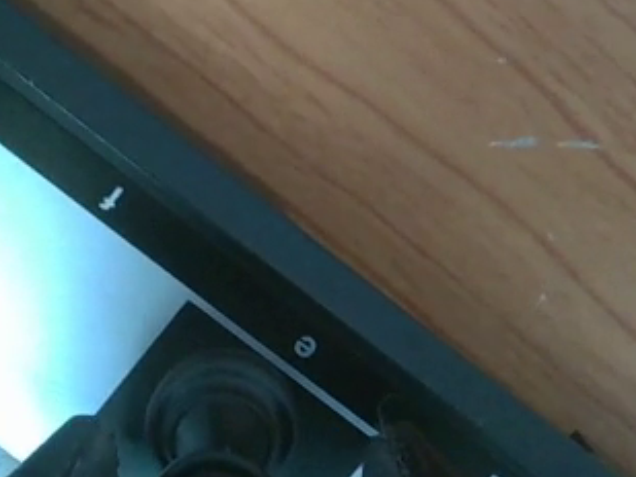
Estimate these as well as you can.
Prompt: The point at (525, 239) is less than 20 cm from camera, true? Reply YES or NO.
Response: YES

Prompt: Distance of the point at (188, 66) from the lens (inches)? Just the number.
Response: 4.4

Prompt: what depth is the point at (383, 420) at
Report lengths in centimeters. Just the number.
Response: 10.8

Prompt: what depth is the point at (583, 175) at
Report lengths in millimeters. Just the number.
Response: 120

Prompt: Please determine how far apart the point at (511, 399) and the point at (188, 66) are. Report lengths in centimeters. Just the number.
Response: 6.3

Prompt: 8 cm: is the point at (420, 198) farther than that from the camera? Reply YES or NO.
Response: YES

